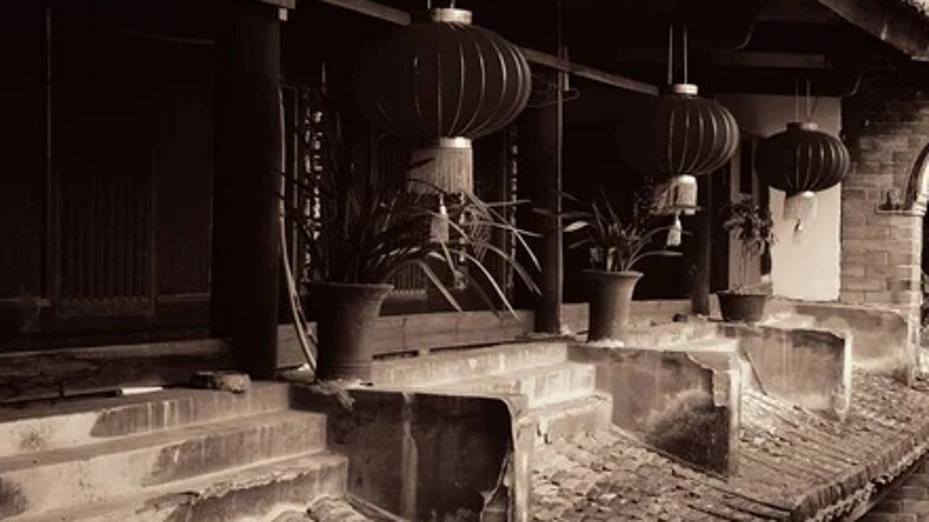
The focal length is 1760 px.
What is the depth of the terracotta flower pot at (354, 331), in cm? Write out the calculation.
Opposite edges: (350, 283), (350, 381)
Physical size ~ 32.5 cm
Size in pixels = 381 - 283 = 98 px
Distance = focal length * physical size / size in pixels = 1760 * 32.5 / 98 = 583.7 cm
